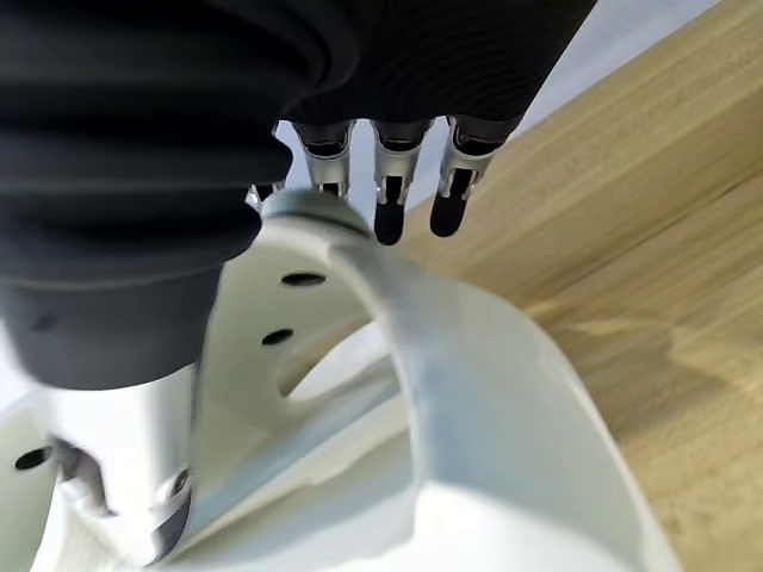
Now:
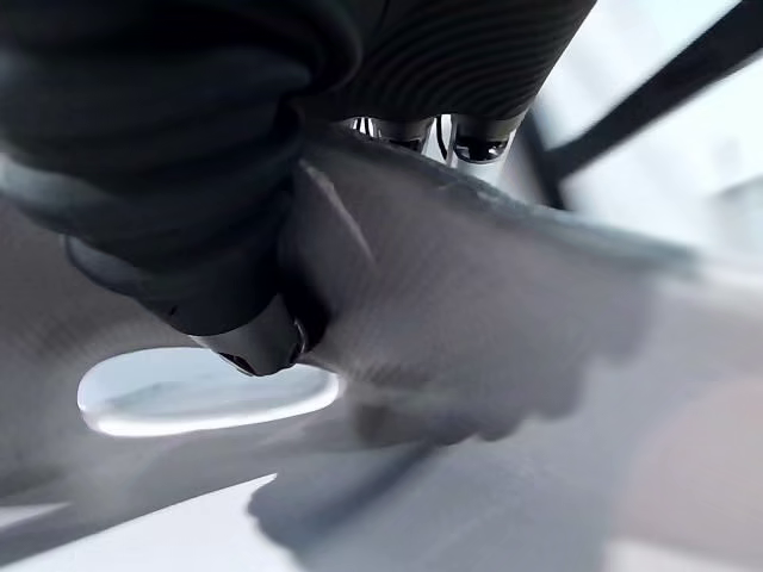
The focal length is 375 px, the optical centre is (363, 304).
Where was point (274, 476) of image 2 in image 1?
out of view
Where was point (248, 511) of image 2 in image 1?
out of view
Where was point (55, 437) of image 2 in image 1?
out of view
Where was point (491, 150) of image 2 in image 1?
on the gripper
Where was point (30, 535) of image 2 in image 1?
out of view
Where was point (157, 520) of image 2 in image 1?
out of view
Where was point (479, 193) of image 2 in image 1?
moved
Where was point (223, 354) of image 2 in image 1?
on the gripper
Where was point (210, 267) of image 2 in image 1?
on the gripper
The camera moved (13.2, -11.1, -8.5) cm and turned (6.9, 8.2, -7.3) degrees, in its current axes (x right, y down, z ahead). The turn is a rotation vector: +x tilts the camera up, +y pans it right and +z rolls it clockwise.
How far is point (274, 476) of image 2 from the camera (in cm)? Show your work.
In image 1: out of view, so can't triangulate
Depth by eye ≈ 12.3 cm
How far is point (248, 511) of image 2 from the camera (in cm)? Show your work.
In image 1: out of view, so can't triangulate
Depth by eye ≈ 11.1 cm
